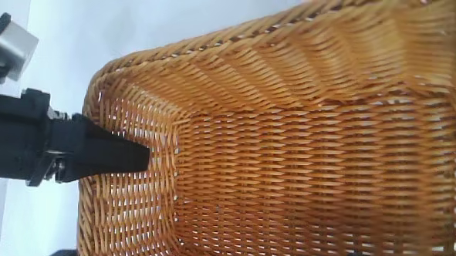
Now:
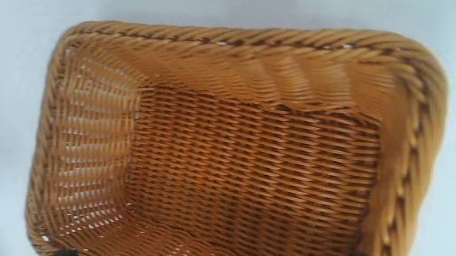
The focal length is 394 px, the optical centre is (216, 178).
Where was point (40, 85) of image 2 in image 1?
hidden
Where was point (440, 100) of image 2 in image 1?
out of view
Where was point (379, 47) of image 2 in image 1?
out of view
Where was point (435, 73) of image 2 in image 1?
out of view
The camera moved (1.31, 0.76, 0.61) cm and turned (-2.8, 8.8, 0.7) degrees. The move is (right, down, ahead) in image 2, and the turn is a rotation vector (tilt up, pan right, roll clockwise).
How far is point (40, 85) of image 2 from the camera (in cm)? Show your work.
Match in image 1: hidden, so can't triangulate
Depth: about 45.2 cm
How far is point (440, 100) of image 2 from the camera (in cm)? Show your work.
Match in image 1: out of view, so can't triangulate
Depth: about 17.3 cm
